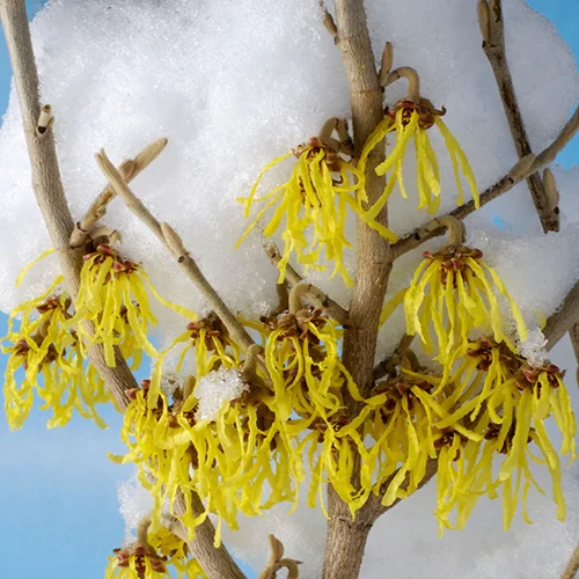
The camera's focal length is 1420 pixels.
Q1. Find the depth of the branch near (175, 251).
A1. around 26.3 centimetres

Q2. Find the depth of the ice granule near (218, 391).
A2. around 26.3 centimetres

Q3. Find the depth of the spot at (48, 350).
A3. around 30.0 centimetres

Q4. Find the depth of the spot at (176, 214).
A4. around 29.3 centimetres

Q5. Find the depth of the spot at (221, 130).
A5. around 28.8 centimetres

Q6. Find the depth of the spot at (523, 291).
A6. around 27.8 centimetres

